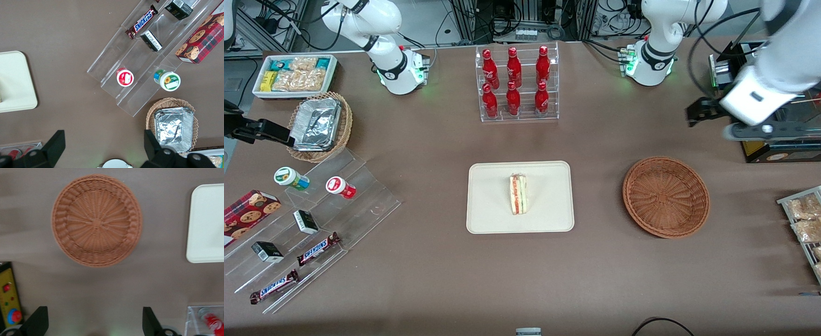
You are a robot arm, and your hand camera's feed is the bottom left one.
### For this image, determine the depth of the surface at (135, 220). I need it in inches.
20.7

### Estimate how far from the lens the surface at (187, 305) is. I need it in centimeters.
65.3

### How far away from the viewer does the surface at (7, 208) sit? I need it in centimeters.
56.5

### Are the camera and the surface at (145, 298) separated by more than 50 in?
no

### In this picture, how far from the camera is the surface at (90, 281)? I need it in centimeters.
63.3

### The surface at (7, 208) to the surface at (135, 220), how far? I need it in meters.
0.451

